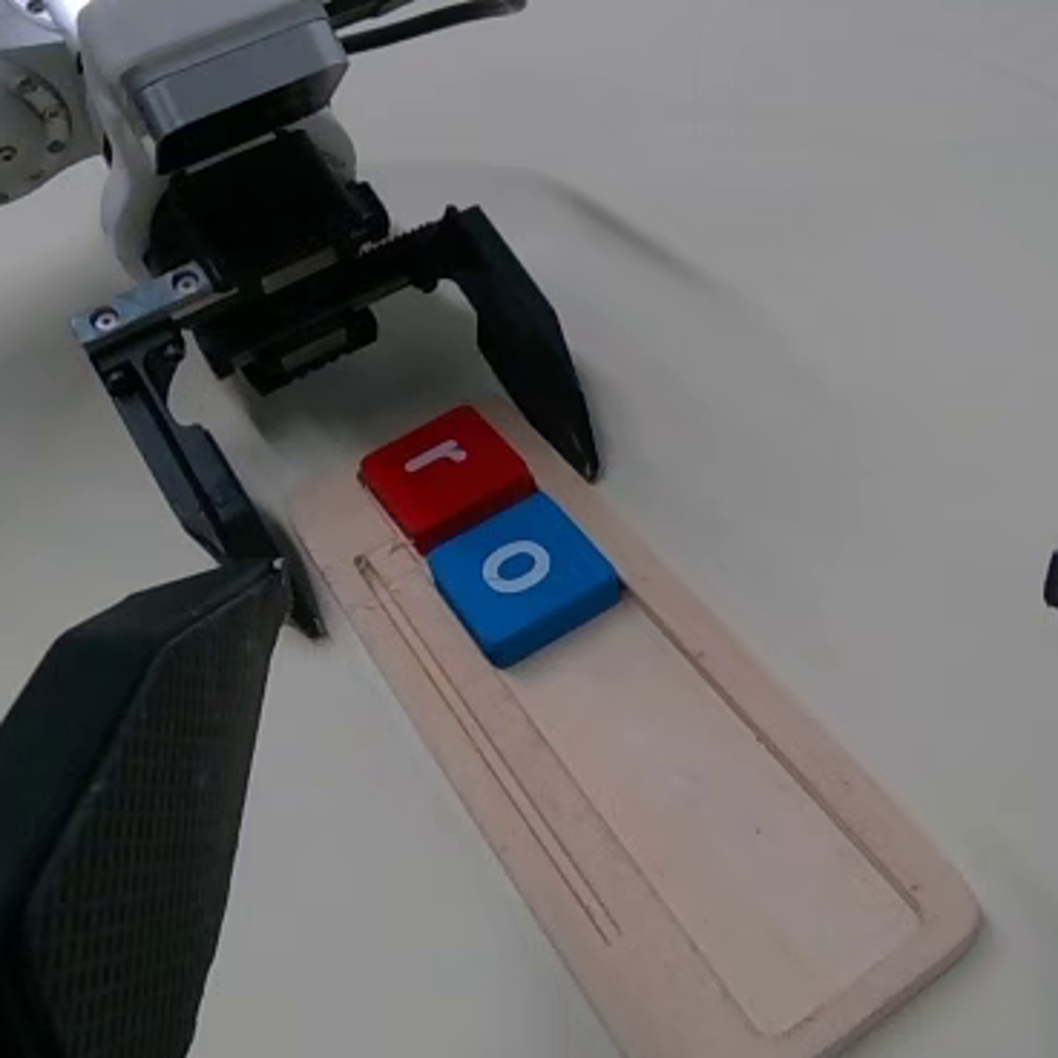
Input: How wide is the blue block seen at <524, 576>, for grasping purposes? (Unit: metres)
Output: 0.032 m
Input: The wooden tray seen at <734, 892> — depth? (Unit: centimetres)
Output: 19.3 cm
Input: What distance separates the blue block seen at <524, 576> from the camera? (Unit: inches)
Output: 9.3 in
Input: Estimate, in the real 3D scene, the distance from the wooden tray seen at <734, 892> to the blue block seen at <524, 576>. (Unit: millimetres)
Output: 76 mm
